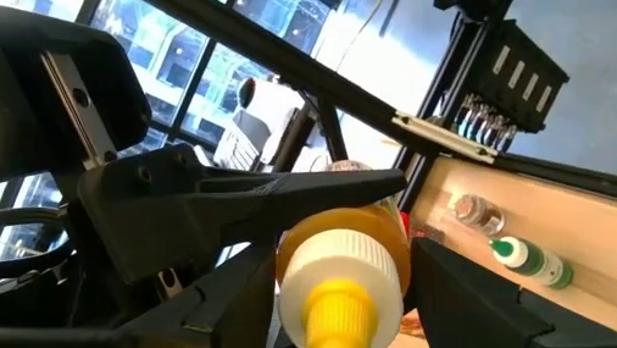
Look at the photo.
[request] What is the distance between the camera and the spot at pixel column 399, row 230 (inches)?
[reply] Around 4.0 in.
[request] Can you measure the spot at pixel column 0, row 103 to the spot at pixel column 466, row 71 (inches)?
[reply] roughly 25.6 in
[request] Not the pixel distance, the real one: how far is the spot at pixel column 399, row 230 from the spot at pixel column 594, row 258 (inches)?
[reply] About 16.2 in, straight-line.
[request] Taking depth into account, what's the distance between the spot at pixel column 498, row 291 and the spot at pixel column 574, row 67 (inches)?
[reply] 65.0 in or so.
